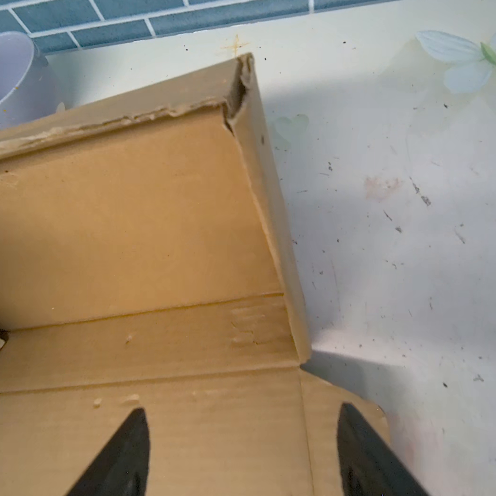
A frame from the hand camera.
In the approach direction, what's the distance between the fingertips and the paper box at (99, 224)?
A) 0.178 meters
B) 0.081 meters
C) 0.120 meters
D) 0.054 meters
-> C) 0.120 meters
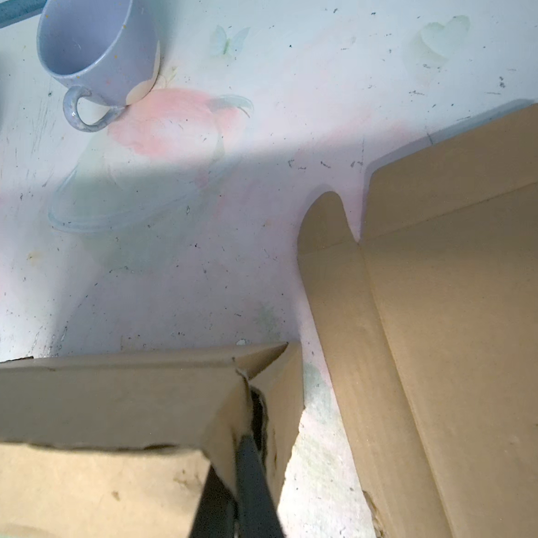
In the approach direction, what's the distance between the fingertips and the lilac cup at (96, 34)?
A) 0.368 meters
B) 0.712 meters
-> A) 0.368 meters
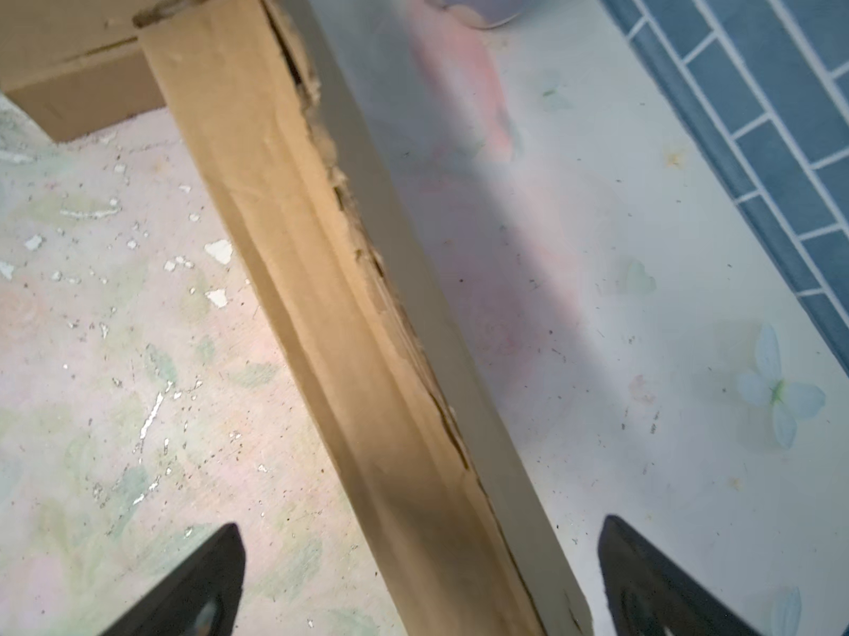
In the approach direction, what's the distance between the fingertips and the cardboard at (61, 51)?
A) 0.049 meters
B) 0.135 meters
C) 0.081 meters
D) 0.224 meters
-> D) 0.224 meters
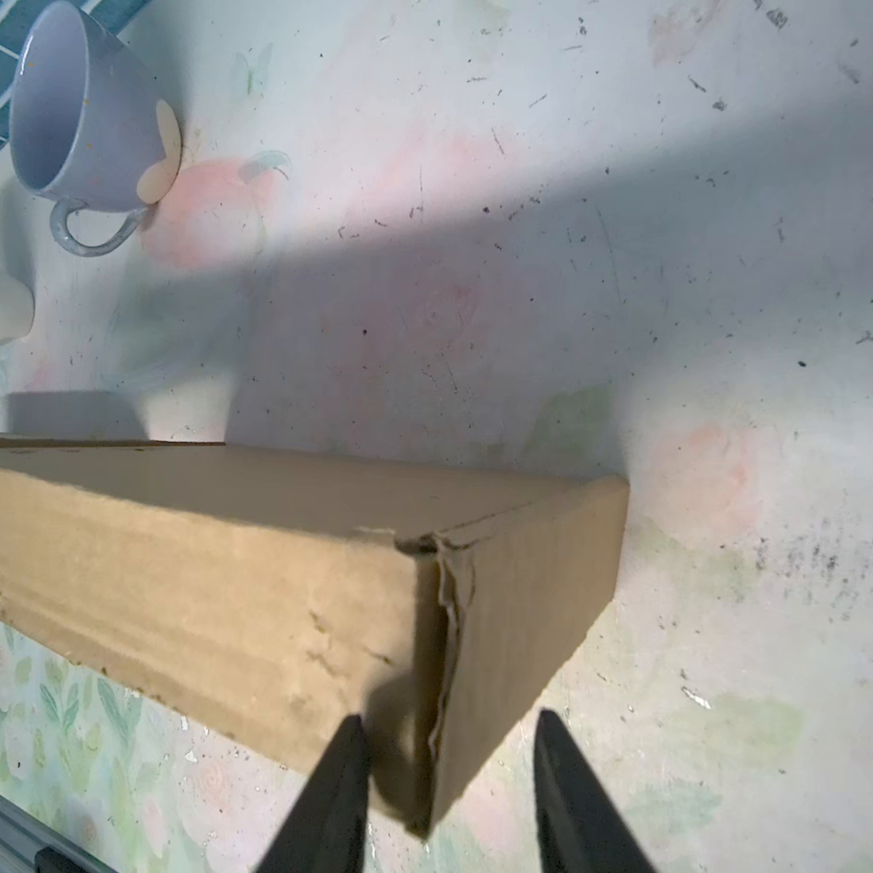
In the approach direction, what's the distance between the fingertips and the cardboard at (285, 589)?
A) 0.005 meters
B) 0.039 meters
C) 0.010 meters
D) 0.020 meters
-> D) 0.020 meters
